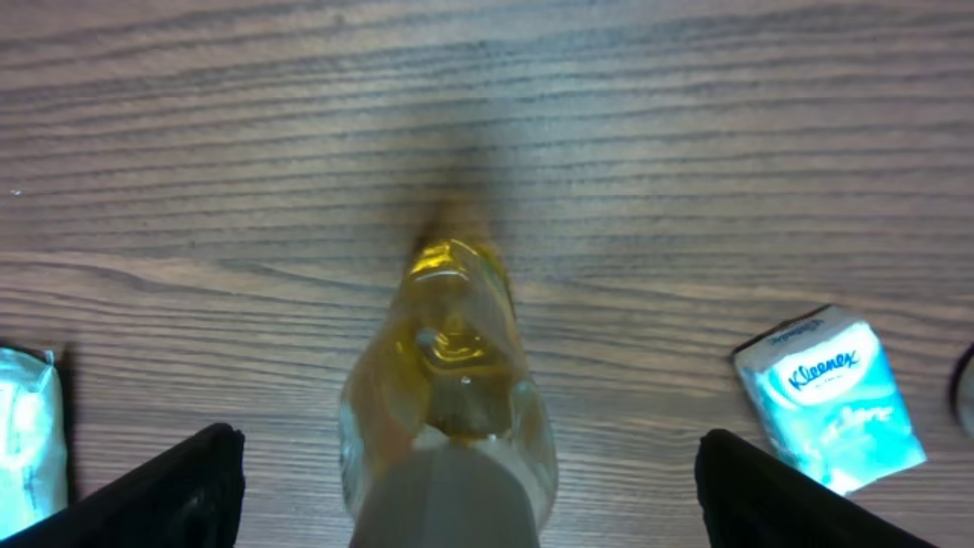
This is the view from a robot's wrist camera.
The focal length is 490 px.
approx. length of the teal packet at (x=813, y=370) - 7.8 centimetres
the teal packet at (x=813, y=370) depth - 20.3 centimetres
